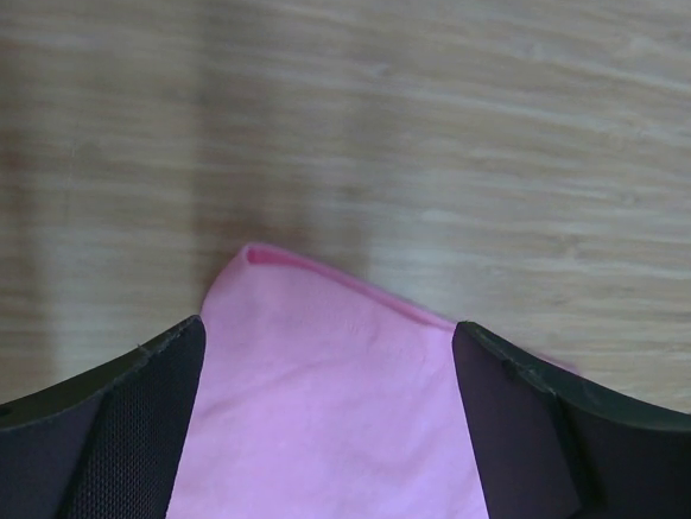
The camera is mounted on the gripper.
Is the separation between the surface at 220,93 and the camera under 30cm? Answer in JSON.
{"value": true}
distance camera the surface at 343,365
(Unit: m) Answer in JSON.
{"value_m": 0.193}
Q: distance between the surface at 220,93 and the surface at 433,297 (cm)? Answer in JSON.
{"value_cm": 11.5}
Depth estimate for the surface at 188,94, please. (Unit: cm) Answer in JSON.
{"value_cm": 15.7}
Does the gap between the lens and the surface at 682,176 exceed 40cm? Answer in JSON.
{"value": false}
